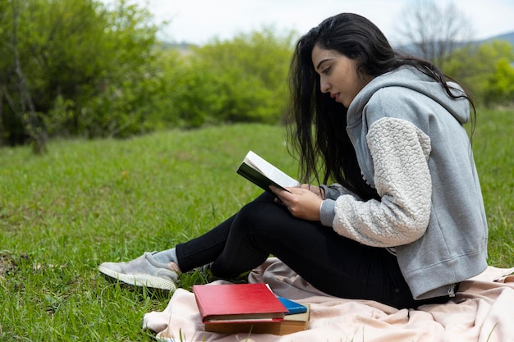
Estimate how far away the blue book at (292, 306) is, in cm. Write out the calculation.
Edges: (277, 298), (307, 309)
Physical span ≈ 12.8 cm
Span in the image = √((307 − 277)² + (309 − 298)²) = 32 px
Focal length ≈ 600 px
Distance = focal length × physical span / span in the image = 600 × 12.8 / 32 = 240.0 cm
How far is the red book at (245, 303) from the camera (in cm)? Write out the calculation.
Edges: (196, 304), (281, 303)
Physical span ≈ 34.2 cm
Span in the image = √((281 − 196)² + (304 − 303)²) = 85 px
Distance = focal length × physical span / span in the image = 600 × 34.2 / 85 = 241.4 cm
